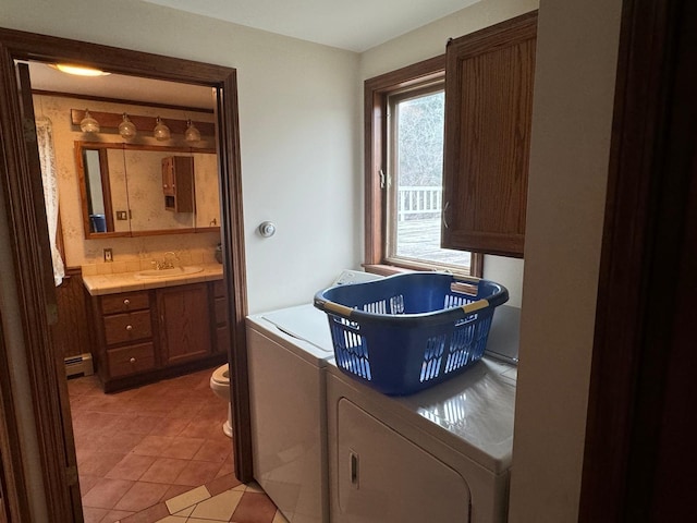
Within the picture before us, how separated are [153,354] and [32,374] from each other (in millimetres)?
1634

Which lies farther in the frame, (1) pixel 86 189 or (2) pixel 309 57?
(1) pixel 86 189

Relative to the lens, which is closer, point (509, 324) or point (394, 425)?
point (394, 425)

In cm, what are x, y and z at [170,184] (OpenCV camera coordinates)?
(-157, -68, 361)

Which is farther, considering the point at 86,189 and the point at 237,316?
the point at 86,189

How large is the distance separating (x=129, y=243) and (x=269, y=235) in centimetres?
200

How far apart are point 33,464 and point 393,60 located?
250 cm

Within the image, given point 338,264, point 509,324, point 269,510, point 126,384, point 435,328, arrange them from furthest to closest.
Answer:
point 126,384 → point 338,264 → point 269,510 → point 509,324 → point 435,328

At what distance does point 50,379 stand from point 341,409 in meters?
1.24

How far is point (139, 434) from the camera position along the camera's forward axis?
8.68ft

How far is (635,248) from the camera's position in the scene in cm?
56

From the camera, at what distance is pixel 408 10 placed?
181 cm

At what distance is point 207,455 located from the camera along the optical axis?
2.43 metres

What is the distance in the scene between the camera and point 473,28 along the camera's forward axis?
5.74ft

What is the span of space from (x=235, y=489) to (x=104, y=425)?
47.4 inches

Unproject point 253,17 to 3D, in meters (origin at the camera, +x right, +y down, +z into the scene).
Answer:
(-0.43, -1.11, 1.86)

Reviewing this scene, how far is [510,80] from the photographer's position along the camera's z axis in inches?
49.8

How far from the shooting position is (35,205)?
1599 mm

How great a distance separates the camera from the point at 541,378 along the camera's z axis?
27.7 inches

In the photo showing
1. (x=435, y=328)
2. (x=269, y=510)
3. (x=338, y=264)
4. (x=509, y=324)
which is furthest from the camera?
(x=338, y=264)

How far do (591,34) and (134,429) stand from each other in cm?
310

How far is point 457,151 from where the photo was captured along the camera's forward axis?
1.44 metres

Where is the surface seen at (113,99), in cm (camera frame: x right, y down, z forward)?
(-191, -132, 333)
